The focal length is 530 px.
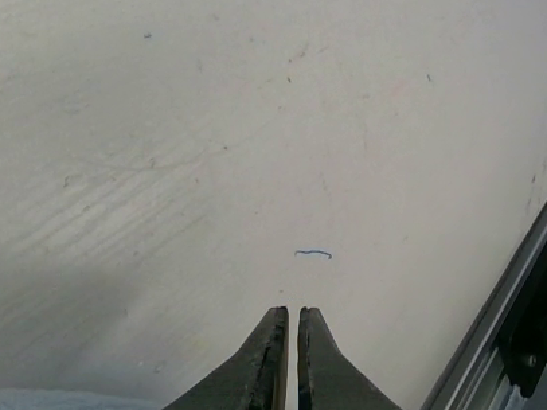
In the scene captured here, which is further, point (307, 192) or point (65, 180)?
point (307, 192)

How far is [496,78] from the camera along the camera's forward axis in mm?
358

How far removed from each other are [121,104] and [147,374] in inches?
3.68

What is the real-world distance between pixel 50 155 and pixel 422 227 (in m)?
0.206

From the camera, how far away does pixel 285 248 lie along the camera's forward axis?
229 millimetres

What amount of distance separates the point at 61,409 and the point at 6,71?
0.334 feet

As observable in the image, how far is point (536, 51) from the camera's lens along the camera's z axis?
0.404 meters

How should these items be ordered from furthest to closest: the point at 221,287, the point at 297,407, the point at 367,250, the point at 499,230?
the point at 499,230 > the point at 367,250 > the point at 221,287 > the point at 297,407

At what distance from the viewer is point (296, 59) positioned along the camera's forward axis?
0.232 metres

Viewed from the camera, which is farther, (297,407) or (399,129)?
(399,129)

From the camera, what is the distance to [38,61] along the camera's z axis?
0.537ft

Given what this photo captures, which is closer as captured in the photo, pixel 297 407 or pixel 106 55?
pixel 297 407

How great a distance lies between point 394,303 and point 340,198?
0.073m

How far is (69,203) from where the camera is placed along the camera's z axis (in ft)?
0.556

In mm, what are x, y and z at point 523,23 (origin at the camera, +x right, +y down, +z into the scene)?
(191, -139, 387)

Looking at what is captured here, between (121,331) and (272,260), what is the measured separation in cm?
7.0

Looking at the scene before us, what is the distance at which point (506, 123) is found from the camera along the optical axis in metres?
0.370

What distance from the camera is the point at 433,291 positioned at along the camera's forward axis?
0.309 m

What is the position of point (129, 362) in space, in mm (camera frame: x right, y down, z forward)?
(-49, 54, 183)

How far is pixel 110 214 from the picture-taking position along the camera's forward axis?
17.8 centimetres

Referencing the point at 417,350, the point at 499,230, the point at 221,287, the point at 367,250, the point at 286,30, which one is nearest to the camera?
the point at 221,287

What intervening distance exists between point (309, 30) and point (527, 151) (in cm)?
24.6

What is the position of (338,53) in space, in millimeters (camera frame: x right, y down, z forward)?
(31, -72, 250)
